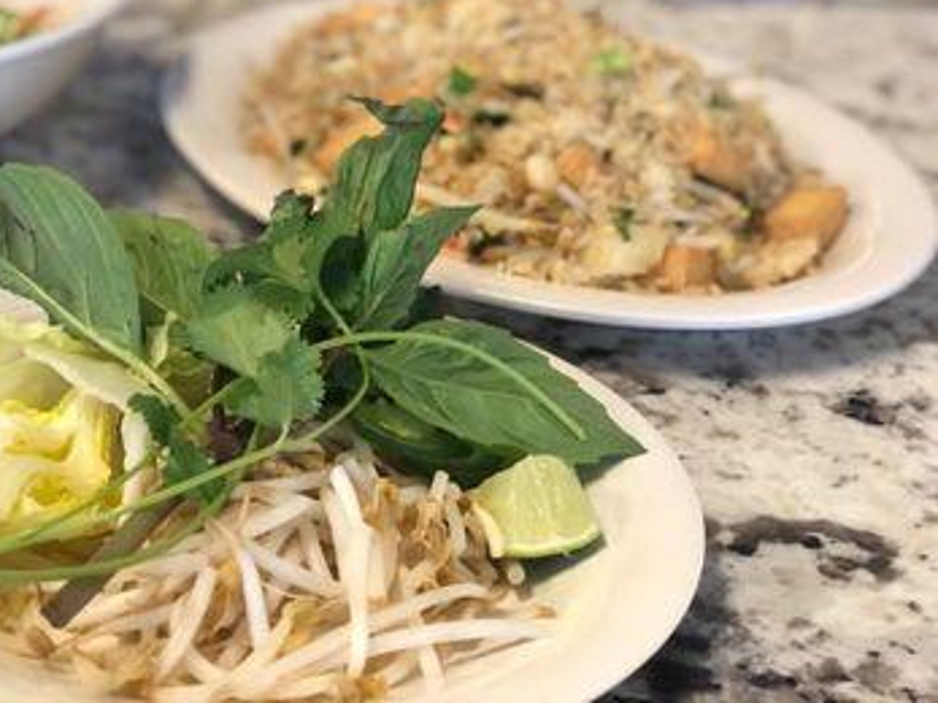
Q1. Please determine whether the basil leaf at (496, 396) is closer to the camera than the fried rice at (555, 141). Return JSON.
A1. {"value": true}

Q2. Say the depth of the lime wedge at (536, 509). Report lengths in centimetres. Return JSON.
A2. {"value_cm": 67.9}

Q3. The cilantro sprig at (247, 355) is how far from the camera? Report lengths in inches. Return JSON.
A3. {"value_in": 26.3}

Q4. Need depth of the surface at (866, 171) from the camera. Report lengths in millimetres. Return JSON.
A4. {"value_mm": 884}

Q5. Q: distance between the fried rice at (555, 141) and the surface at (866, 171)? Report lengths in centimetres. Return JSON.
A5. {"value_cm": 10.4}

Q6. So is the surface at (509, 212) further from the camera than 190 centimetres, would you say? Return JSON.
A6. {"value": false}

